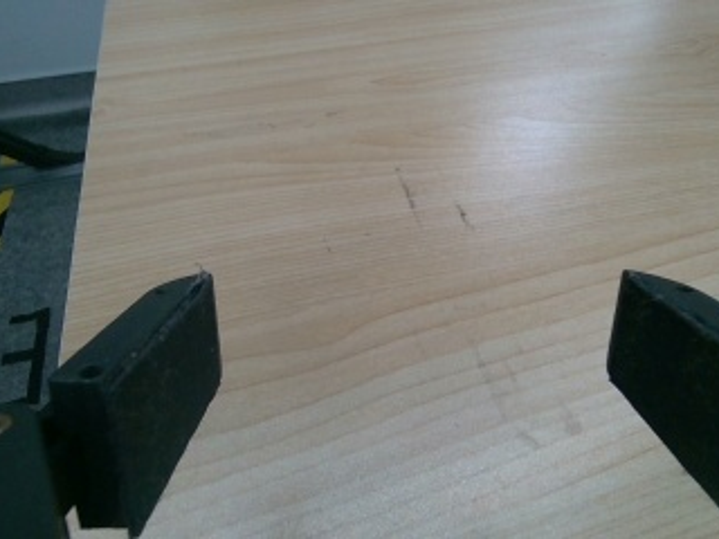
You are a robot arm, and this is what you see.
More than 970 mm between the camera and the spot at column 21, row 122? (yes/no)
yes

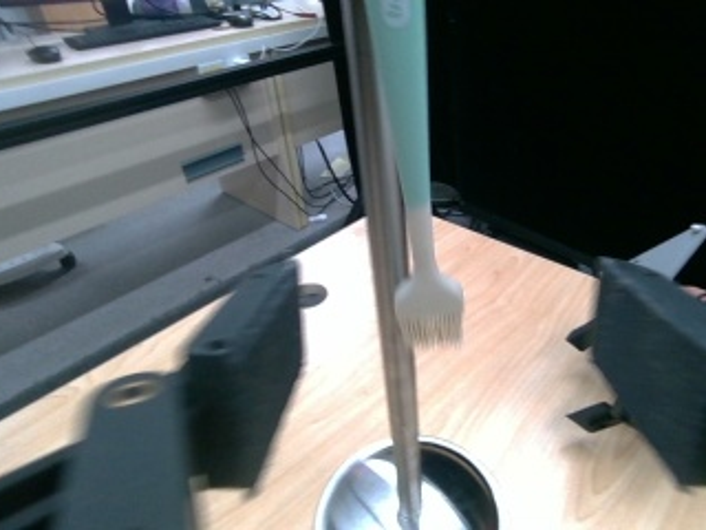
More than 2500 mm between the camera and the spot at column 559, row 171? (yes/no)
no

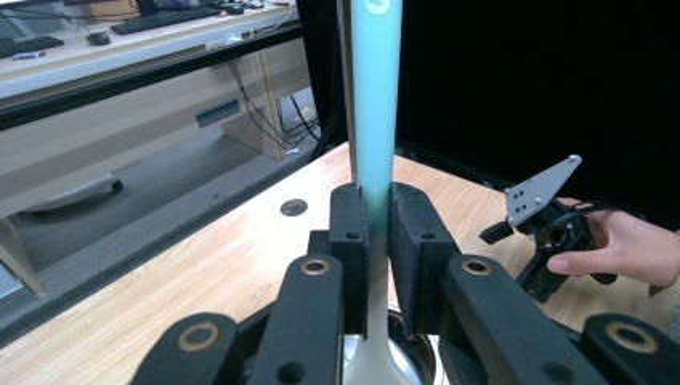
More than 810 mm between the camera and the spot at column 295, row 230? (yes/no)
no

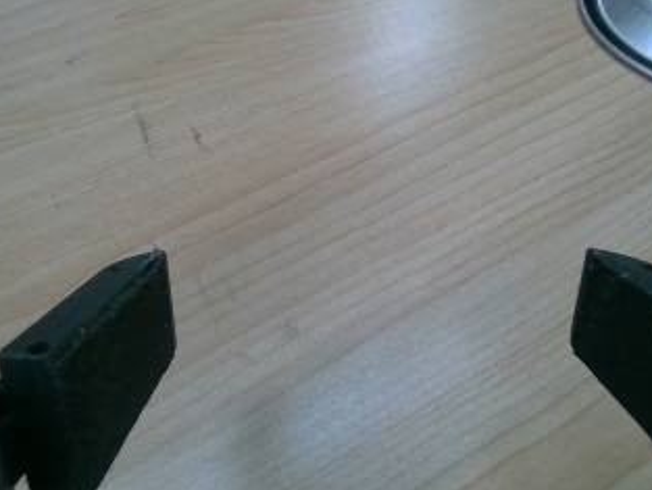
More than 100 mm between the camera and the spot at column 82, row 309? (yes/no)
no

